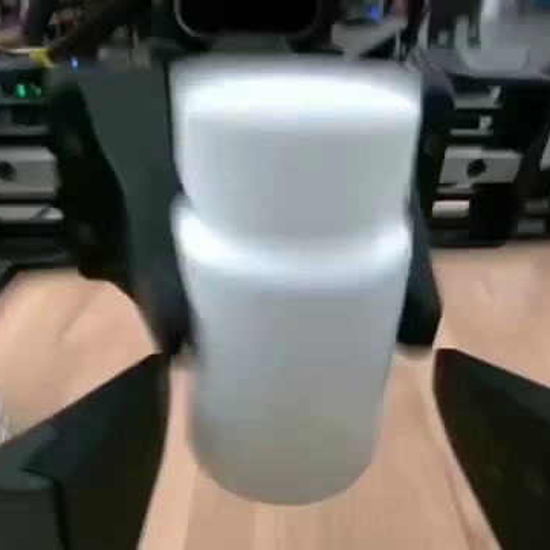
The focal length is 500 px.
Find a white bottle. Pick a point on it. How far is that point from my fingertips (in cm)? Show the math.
Where the fingertips would meet: at (298, 366), depth ≈ 11.0 cm
White bottle: at (298, 129), depth ≈ 5.8 cm
Forward = object depth − fingertip depth = 5.8 − 11.0 = -5.2 cm
Right of the fingertips ≈ -0.5 cm
Down from the fingertips ≈ -3.7 cm
Distance = √(forward² + right² + down²) = √((-5.2)² + (-0.5)² + (-3.7)²) = 6.4 cm
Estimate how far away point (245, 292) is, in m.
0.07
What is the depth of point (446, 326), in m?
0.51
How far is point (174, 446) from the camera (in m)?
0.41
